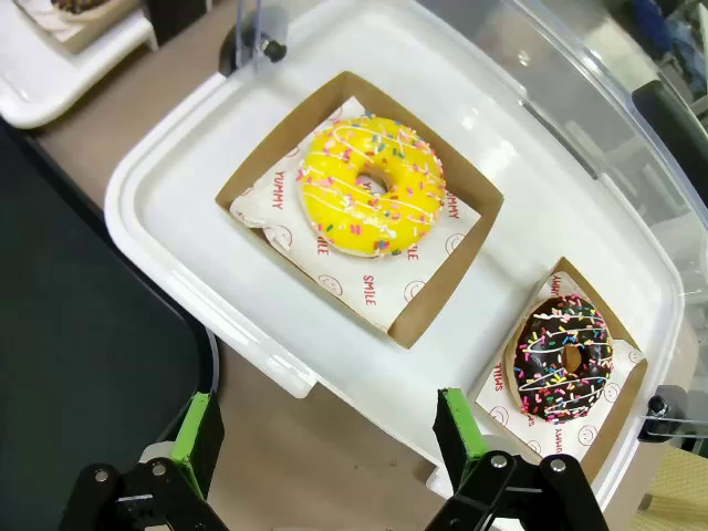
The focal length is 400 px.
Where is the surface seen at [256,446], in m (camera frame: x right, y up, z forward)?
(-0.063, -0.111, 0.235)

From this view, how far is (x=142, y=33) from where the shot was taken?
238mm

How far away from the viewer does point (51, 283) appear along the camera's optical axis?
0.218 meters

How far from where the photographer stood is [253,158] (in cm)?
23.4

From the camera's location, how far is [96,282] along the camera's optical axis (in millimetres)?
226

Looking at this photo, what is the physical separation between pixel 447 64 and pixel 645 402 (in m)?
0.356

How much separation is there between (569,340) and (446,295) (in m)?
0.099

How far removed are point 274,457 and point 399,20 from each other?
1.202 feet

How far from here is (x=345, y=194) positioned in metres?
0.231

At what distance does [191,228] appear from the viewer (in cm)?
24.2

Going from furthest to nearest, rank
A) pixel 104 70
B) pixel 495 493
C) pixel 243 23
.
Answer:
pixel 104 70
pixel 243 23
pixel 495 493

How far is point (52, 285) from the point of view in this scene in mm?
218

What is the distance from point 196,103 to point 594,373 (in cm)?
33.6

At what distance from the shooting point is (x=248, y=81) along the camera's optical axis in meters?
0.250

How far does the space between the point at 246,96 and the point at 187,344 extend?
0.577ft

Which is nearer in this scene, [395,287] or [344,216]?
[344,216]

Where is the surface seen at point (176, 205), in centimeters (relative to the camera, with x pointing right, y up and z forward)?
(-11.6, 4.4, 24.1)

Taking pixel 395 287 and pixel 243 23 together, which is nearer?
pixel 243 23

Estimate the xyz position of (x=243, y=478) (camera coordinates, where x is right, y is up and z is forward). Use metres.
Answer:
(-0.072, -0.133, 0.229)

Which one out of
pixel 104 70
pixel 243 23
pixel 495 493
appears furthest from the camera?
pixel 104 70

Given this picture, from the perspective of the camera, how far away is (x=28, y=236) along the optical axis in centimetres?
21.7

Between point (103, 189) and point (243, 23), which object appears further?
point (103, 189)

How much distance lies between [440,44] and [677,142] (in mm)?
272
